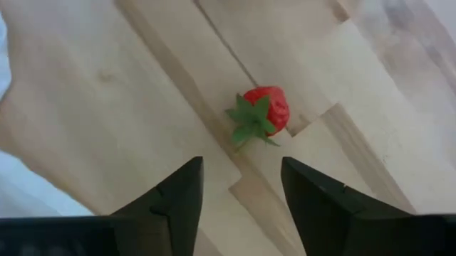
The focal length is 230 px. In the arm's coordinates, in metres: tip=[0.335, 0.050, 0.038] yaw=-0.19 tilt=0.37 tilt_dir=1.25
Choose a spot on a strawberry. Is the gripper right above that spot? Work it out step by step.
Strawberry: at (260, 114)
Going straight down, the gripper lands at: (238, 155)
Error right in the image ≈ 0.009 m
Error up in the image ≈ 0.026 m
Image right, in the arm's axes = (cos(yaw), sin(yaw)) = (cos(-0.19), sin(-0.19)) = (0.982, -0.189)
Image up, in the arm's axes = (-sin(yaw), cos(yaw)) = (0.189, 0.982)
Move = error right × image right + error up × image up = 0.009 × (0.982, -0.189) + 0.026 × (0.189, 0.982) = (0.014, 0.024) m
Target = tip + move = (0.335, 0.050) + (0.014, 0.024) = (0.349, 0.074) m
Distance to move = √(0.014² + 0.024²) = 0.028 m
Lined up (within 0.02 m)? 0.028 ≥ 0.02, so no
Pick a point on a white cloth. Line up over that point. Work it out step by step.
White cloth: at (32, 198)
Going straight down, the gripper lands at: (238, 155)
Error right in the image ≈ -0.127 m
Error up in the image ≈ -0.026 m
Image right, in the arm's axes = (cos(yaw), sin(yaw)) = (cos(-0.19), sin(-0.19)) = (0.982, -0.189)
Image up, in the arm's axes = (-sin(yaw), cos(yaw)) = (0.189, 0.982)
Move = error right × image right + error up × image up = -0.127 × (0.982, -0.189) + (-0.026) × (0.189, 0.982) = (-0.130, -0.002) m
Target = tip + move = (0.335, 0.050) + (-0.130, -0.002) = (0.205, 0.048) m
Distance to move = √((-0.130)² + (-0.002)²) = 0.130 m
Lined up before the move (within 0.02 m)? 0.130 ≥ 0.02, so no
